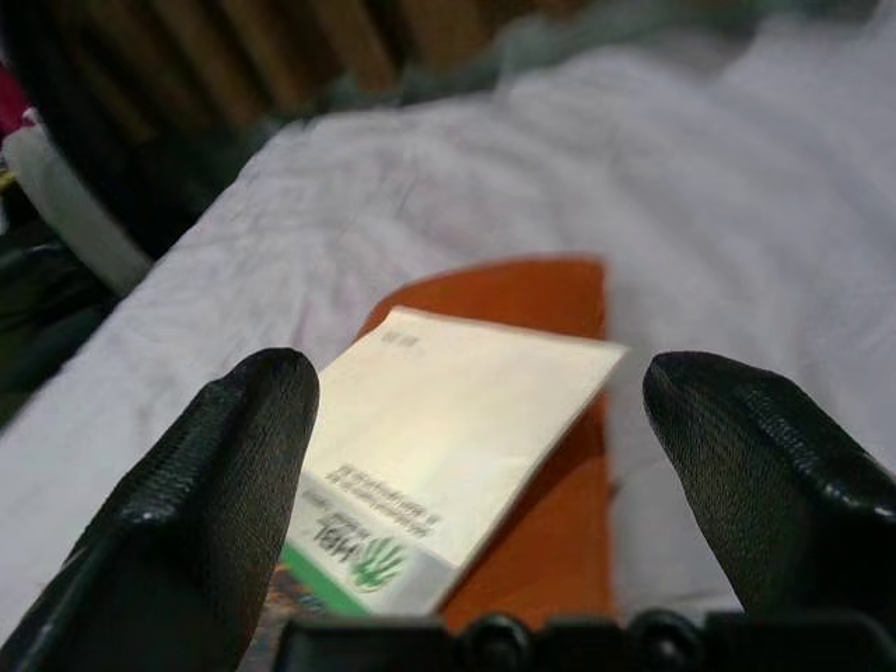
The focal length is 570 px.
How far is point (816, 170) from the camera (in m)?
0.500
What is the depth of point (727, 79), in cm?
65.6
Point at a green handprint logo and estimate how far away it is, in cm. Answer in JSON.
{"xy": [378, 563], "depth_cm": 25.5}
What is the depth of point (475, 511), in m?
0.251
